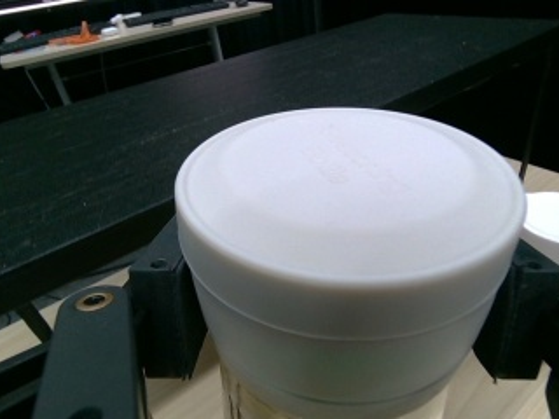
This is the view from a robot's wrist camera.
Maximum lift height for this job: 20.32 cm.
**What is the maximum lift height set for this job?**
The maximum lift height is 20.32 cm.

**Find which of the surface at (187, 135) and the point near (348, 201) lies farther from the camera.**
The surface at (187, 135)

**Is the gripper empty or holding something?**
The gripper is holding something.

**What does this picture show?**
A black gripper holds a round white container-like object close to the camera, with a dark surface and a cluttered table in the background.

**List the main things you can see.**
Round white object, black gripper, dark surface, background table

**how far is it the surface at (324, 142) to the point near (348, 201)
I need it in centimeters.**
Roughly 2.0 centimetres

